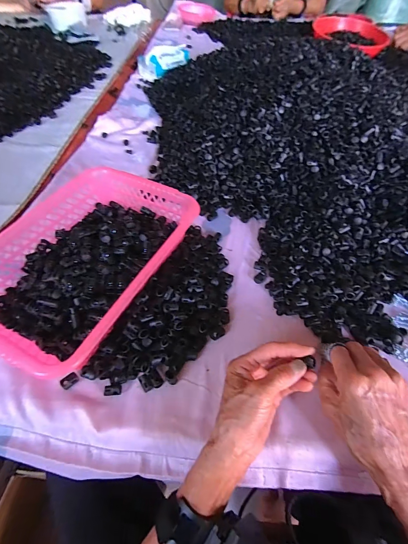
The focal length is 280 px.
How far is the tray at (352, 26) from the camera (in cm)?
94.5
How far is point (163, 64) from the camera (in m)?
0.868
